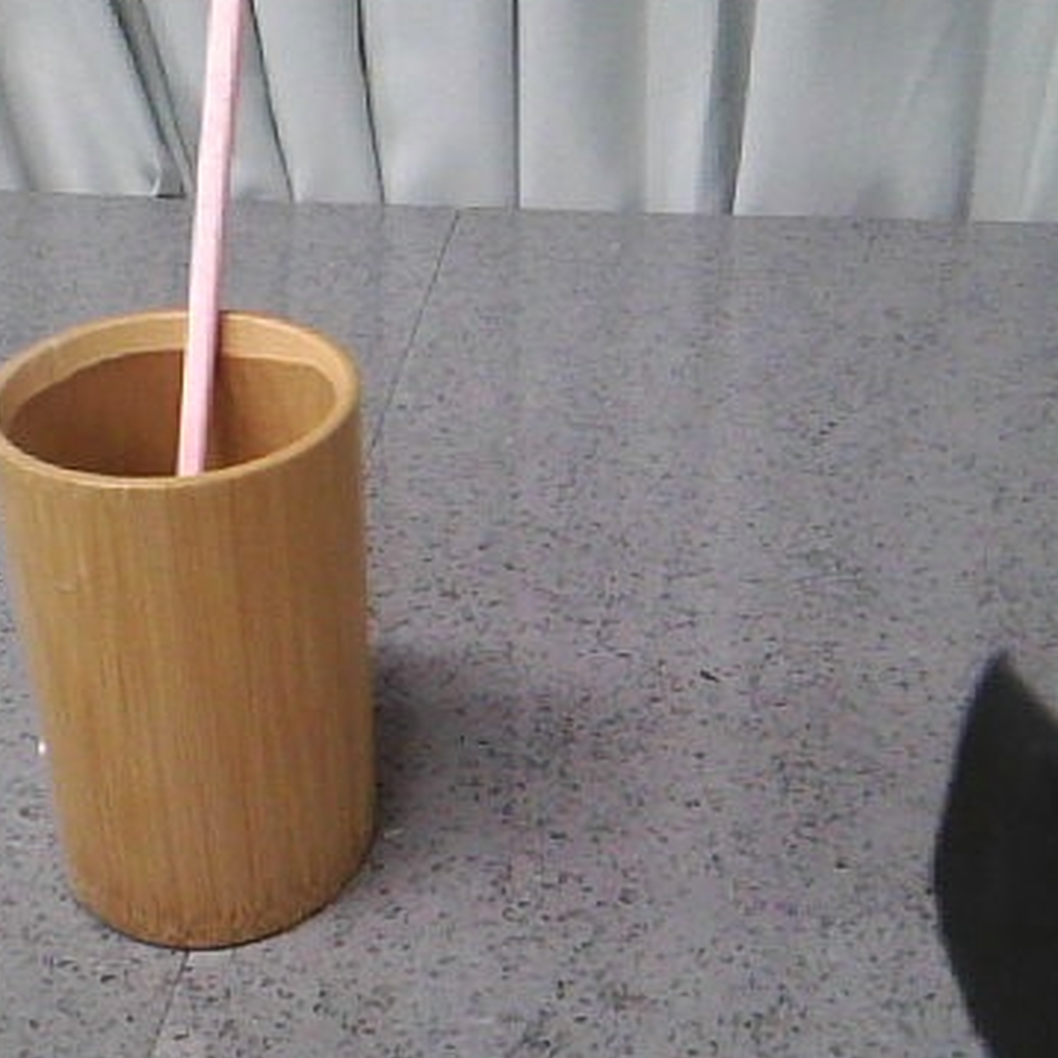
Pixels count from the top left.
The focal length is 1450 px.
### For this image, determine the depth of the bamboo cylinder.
roughly 294 millimeters

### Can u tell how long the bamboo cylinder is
roughly 149 millimeters

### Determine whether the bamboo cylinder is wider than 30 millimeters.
yep

